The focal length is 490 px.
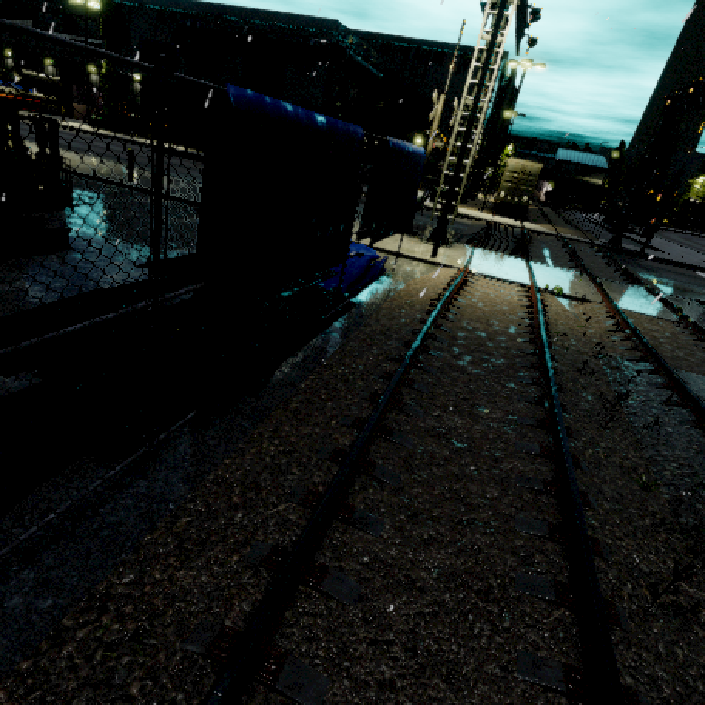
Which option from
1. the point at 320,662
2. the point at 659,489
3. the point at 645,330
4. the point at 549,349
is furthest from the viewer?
the point at 645,330

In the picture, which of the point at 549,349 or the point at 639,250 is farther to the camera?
the point at 639,250

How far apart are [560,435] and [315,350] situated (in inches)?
145

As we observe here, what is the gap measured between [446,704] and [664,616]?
2171 mm

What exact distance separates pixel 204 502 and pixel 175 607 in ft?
3.58

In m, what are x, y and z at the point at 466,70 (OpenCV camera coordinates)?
(13.61, -33.98, 63.59)

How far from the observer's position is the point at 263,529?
375 cm

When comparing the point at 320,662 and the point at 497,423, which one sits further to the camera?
the point at 497,423

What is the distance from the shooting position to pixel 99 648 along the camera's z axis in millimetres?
2680

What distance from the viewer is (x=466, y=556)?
3989 mm

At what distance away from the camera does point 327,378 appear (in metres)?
6.72

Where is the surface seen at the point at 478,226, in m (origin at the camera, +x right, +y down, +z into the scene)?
(7.69, -7.66, 31.66)

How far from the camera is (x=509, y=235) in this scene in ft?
98.4

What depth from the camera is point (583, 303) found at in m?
15.2

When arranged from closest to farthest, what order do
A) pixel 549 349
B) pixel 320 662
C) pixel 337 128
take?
pixel 320 662 < pixel 337 128 < pixel 549 349

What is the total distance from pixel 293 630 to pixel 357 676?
47 centimetres

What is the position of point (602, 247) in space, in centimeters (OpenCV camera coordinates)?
(1602, -660, 3354)

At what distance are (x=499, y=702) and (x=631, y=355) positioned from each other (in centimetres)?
931

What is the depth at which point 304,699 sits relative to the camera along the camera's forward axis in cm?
261

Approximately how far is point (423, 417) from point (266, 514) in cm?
272

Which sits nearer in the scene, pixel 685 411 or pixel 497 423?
pixel 497 423

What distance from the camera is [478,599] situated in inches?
141

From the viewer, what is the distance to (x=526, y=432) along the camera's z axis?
6272 mm
